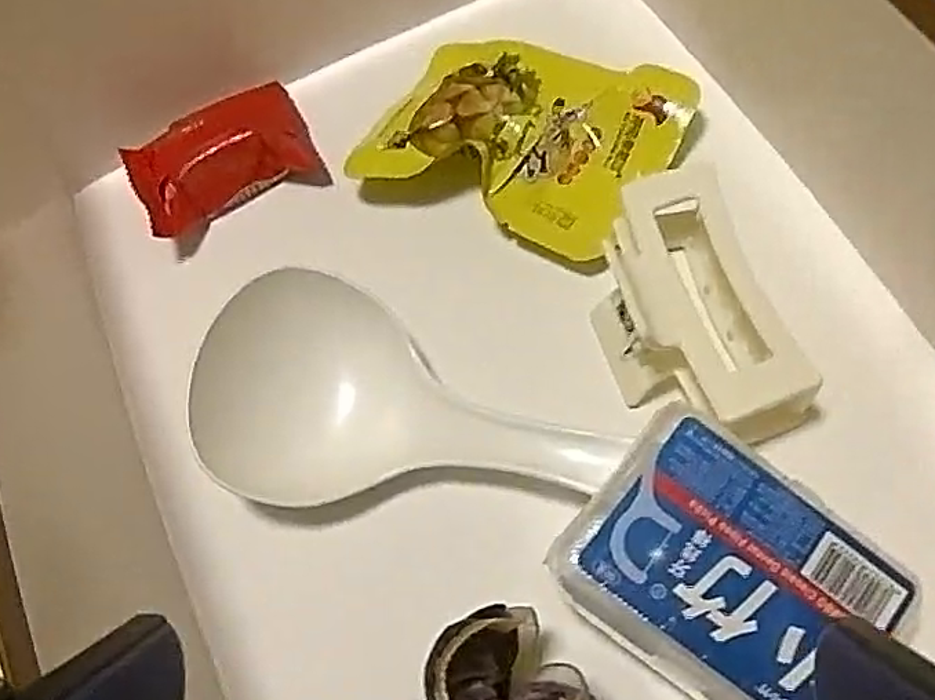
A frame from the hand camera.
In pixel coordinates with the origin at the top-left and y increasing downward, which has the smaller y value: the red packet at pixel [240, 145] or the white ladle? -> the red packet
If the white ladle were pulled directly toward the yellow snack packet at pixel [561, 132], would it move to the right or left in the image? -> right
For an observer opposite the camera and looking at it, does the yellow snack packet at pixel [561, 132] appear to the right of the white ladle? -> no
